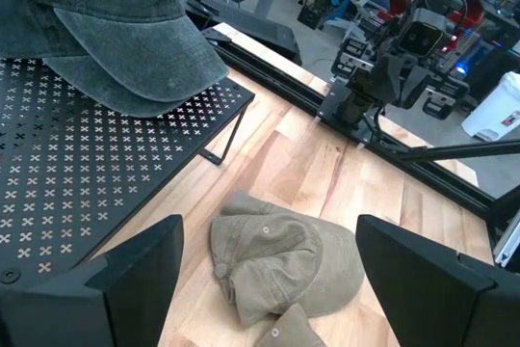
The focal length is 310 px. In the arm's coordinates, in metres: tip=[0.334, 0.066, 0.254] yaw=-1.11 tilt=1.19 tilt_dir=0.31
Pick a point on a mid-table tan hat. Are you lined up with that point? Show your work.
Mid-table tan hat: pixel (281, 265)
Going straight down, the gripper lands at: (193, 343)
Error right in the image: about 0.106 m
Error up in the image: about 0.119 m
Image right, in the arm's axes = (cos(yaw), sin(yaw)) = (cos(-1.11), sin(-1.11)) = (0.445, -0.896)
Image up, in the arm's axes = (-sin(yaw), cos(yaw)) = (0.896, 0.445)
Move = error right * image right + error up * image up = 0.106 * (0.445, -0.896) + 0.119 * (0.896, 0.445) = (0.154, -0.042) m
Goal = tip + move = (0.334, 0.066) + (0.154, -0.042) = (0.488, 0.024) m
Distance to move = sqrt(0.154^2 + (-0.042)^2) = 0.160 m
Lined up (within 0.02 m)? 0.160 >= 0.02, so no
